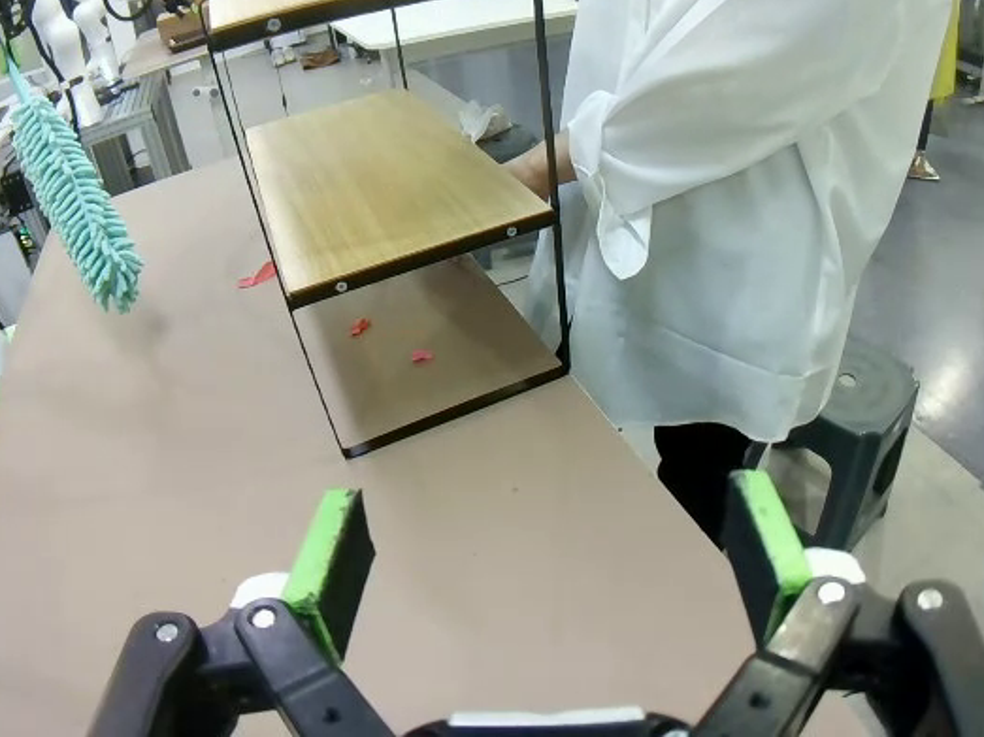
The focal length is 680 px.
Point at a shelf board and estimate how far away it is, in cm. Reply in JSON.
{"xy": [377, 191], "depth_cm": 55.2}
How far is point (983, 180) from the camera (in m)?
2.507
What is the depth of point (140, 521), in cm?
48.1
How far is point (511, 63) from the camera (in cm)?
356.4
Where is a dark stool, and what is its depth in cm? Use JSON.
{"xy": [860, 434], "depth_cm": 104.1}
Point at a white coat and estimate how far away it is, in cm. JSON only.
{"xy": [754, 44], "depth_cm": 38.4}
